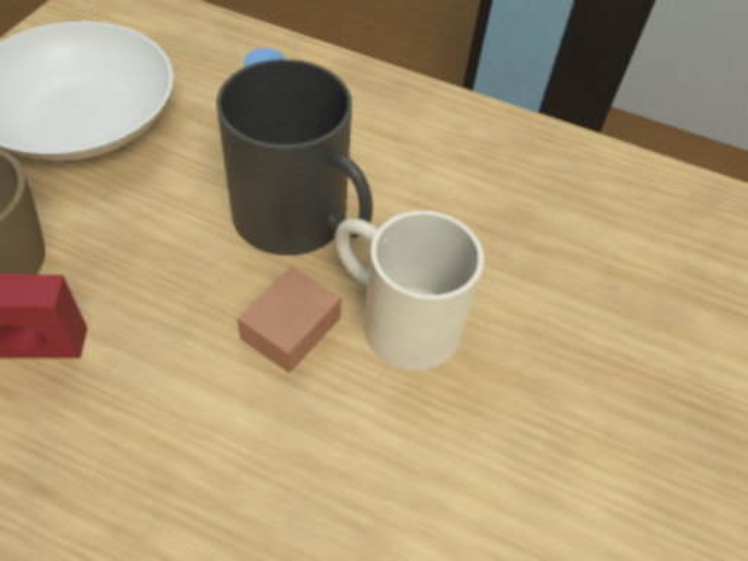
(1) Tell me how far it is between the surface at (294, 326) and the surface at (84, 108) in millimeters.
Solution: 303
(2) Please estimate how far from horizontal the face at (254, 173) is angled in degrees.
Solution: 90
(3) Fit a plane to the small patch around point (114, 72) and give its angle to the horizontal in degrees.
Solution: 32
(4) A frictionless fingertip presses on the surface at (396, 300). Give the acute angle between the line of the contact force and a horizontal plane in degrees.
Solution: 0
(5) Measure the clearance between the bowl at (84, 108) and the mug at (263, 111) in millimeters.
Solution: 80
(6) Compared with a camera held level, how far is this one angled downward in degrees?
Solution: 53
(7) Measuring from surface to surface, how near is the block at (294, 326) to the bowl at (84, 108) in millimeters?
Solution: 174
